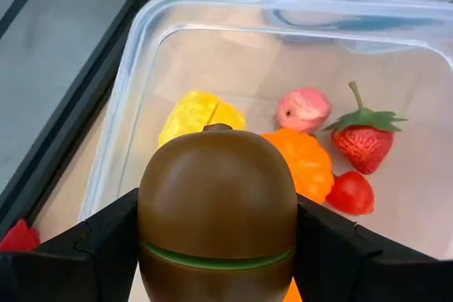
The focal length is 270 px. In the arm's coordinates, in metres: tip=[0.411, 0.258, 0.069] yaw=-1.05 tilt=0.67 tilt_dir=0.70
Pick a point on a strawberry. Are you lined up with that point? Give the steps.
Strawberry: pixel (362, 140)
Spot straight below the gripper: (213, 201)
Error right in the picture ~ 0.082 m
Error up in the picture ~ 0.038 m
Picture right, in the arm's axes = (cos(yaw), sin(yaw)) = (cos(-1.05), sin(-1.05)) = (0.498, -0.867)
Picture up, in the arm's axes = (-sin(yaw), cos(yaw)) = (0.867, 0.498)
Move = error right * picture right + error up * picture up = 0.082 * (0.498, -0.867) + 0.038 * (0.867, 0.498) = (0.074, -0.052) m
New position = tip + move = (0.411, 0.258) + (0.074, -0.052) = (0.485, 0.206) m
Length of the move = sqrt(0.074**2 + (-0.052)**2) = 0.090 m
Lined up (within 0.02 m)? 0.090 >= 0.02, so no
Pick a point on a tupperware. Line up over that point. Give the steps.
Tupperware: pixel (387, 92)
Spot straight below the gripper: (213, 201)
Error right in the picture ~ 0.117 m
Error up in the picture ~ 0.082 m
Picture right, in the arm's axes = (cos(yaw), sin(yaw)) = (cos(-1.05), sin(-1.05)) = (0.498, -0.867)
Picture up, in the arm's axes = (-sin(yaw), cos(yaw)) = (0.867, 0.498)
Move = error right * picture right + error up * picture up = 0.117 * (0.498, -0.867) + 0.082 * (0.867, 0.498) = (0.129, -0.061) m
New position = tip + move = (0.411, 0.258) + (0.129, -0.061) = (0.540, 0.197) m
Length of the move = sqrt(0.129**2 + (-0.061)**2) = 0.143 m
Lined up to begin with (within 0.02 m)? 0.143 >= 0.02, so no
